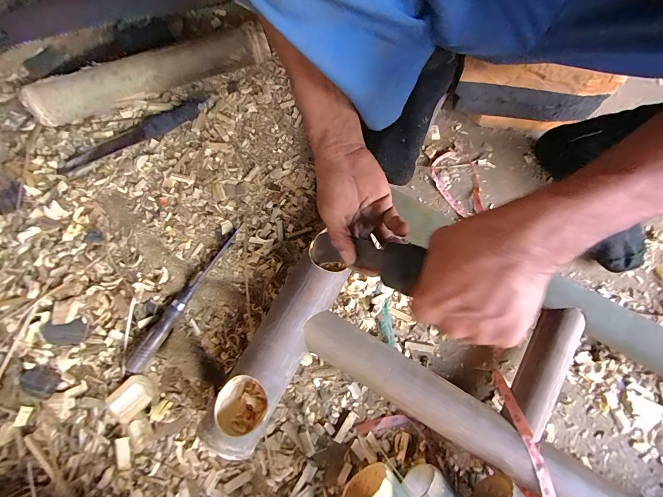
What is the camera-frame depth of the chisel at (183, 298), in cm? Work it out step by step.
Edges: (234, 229), (129, 375)
Actual size across the view ≈ 26.9 cm
Size in the image = √((234 - 129)² + (375 - 229)²) = 180 px
Focal length ≈ 310 px
Depth = focal length · actual size / size in the image = 310 · 26.9 / 180 = 46.3 cm
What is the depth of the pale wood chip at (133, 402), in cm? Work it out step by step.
Edges: (111, 416), (150, 379)
Actual size across the view ≈ 7.5 cm
Size in the image = √((150 - 111)² + (416 - 379)²) = 54 px
Depth = focal length · actual size / size in the image = 310 · 7.5 / 54 = 43.1 cm
